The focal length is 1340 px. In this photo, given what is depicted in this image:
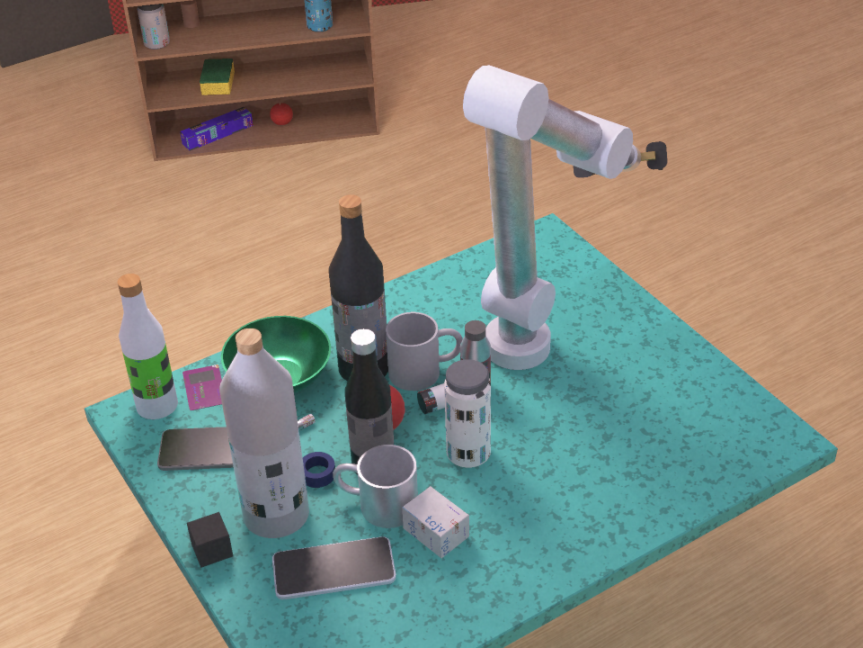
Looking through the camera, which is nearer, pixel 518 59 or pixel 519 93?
pixel 519 93

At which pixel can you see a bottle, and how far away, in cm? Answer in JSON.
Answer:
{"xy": [357, 289], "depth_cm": 183.5}

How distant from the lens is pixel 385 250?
10.458ft

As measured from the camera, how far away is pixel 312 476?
1.794m

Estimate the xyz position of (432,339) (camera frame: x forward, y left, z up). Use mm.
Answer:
(1896, -2, -22)

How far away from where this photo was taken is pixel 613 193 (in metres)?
3.338

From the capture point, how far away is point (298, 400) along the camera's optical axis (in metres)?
1.933

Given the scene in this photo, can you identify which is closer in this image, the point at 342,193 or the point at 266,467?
the point at 266,467

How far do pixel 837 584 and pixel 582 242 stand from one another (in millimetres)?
803

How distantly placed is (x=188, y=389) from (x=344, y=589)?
0.446m

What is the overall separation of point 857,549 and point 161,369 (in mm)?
1358

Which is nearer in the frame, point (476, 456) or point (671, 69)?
point (476, 456)

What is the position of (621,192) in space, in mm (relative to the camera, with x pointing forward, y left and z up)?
(3340, -475, 329)

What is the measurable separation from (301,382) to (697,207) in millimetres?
1668

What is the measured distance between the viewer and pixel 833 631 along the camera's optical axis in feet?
7.660

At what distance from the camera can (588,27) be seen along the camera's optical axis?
3975 millimetres

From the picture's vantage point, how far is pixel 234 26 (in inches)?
134.42

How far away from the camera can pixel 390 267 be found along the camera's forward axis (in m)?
3.138
